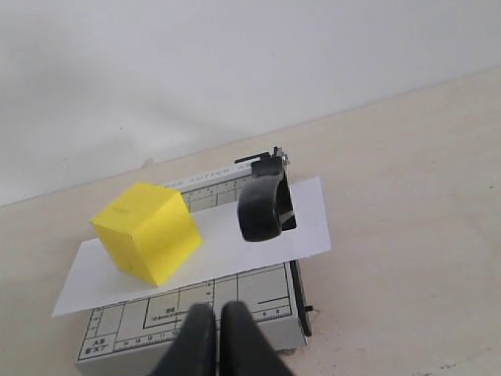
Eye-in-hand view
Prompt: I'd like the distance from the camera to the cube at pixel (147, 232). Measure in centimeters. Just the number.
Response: 39.4

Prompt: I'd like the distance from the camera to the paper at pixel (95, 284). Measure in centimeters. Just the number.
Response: 44.6

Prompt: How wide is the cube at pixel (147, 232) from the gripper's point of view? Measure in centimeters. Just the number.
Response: 8.4

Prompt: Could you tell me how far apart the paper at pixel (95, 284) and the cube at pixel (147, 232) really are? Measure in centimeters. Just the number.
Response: 9.1

